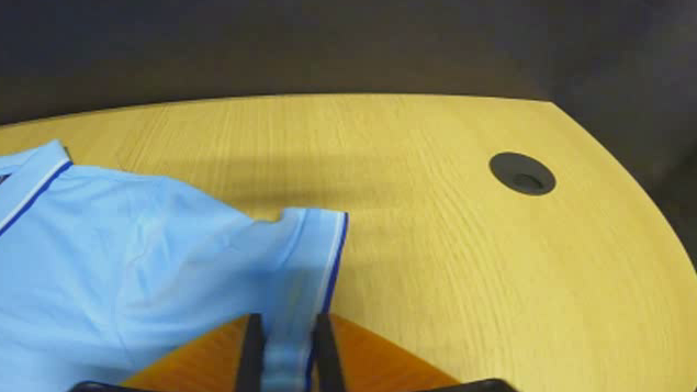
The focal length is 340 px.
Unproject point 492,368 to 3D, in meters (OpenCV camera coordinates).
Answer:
(0.077, 0.094, 0.129)

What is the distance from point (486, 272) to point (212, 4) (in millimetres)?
281

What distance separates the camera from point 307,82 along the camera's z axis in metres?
0.30

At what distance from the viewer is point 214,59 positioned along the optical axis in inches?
10.05

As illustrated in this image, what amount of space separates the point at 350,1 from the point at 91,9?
213 millimetres

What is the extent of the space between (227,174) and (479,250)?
0.17 metres

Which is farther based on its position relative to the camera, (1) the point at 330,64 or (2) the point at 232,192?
(1) the point at 330,64

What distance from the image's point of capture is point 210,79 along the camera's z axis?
0.28 meters

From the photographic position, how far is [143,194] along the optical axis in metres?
0.18

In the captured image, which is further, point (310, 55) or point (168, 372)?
point (310, 55)

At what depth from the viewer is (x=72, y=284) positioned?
0.13 meters

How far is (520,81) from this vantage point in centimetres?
31.9

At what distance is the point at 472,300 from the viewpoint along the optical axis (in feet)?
0.52

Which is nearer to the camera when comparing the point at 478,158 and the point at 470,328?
the point at 470,328

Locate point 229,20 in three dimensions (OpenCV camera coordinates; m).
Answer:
(-0.087, -0.162, 0.218)

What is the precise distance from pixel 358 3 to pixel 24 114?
395mm

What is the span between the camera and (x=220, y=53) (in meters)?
0.25

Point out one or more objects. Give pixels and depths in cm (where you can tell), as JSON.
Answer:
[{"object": "table", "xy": [461, 272], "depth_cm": 17.0}, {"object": "shirt", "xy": [54, 272]}]
